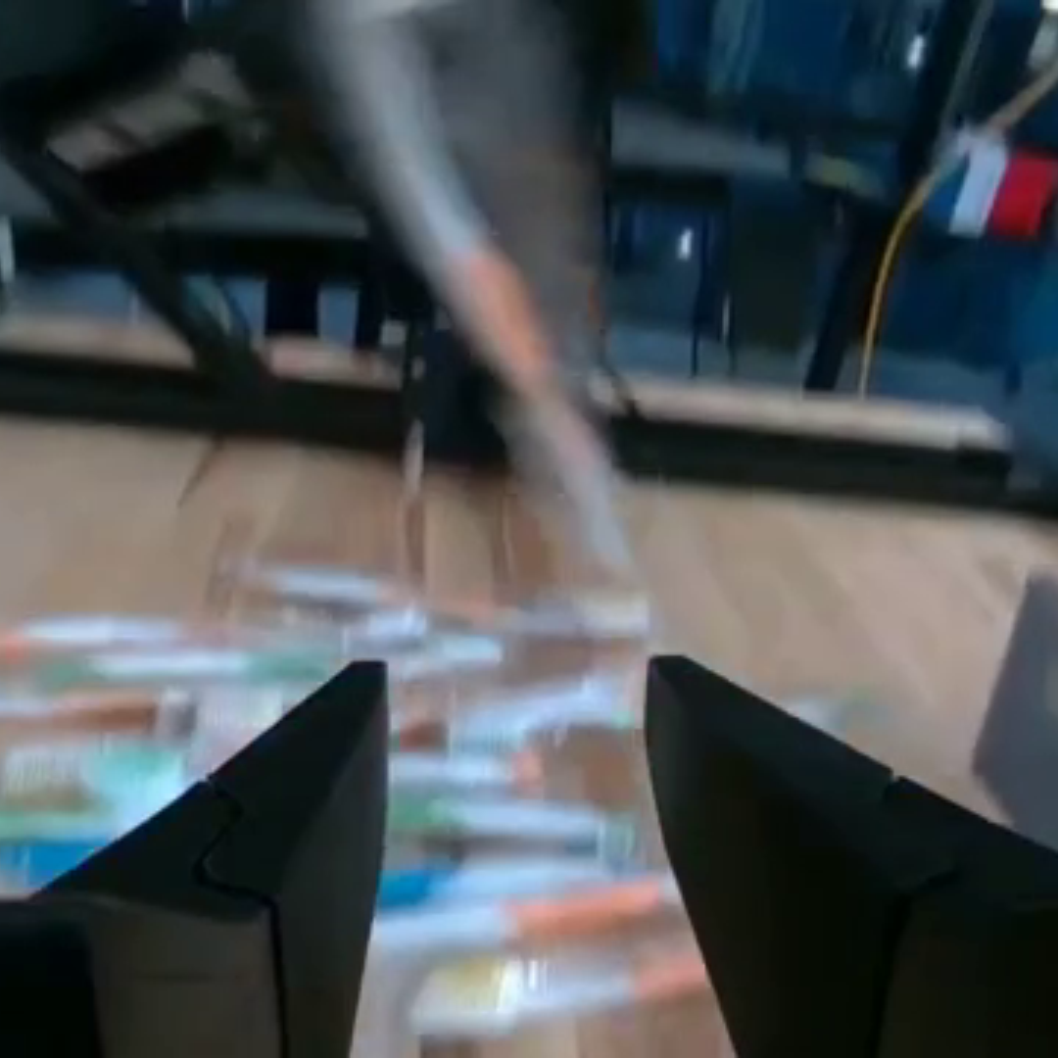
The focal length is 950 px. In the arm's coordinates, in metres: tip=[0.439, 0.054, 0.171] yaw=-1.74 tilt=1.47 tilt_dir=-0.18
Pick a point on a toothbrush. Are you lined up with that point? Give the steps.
Toothbrush: pixel (471, 927)
Where the gripper would land, going straight down: below the picture
Offset right in the picture: about 0.016 m
Offset up in the picture: about 0.116 m
Picture right, in the arm's axes = (cos(yaw), sin(yaw)) = (cos(-1.74), sin(-1.74)) = (-0.168, -0.986)
Picture up, in the arm's axes = (-sin(yaw), cos(yaw)) = (0.986, -0.168)
Move = offset right * picture right + offset up * picture up = 0.016 * (-0.168, -0.986) + 0.116 * (0.986, -0.168) = (0.112, -0.035) m
New position = tip + move = (0.439, 0.054) + (0.112, -0.035) = (0.551, 0.019) m
Distance to move = sqrt(0.112^2 + (-0.035)^2) = 0.117 m
Lined up (within 0.02 m)? 0.117 >= 0.02, so no
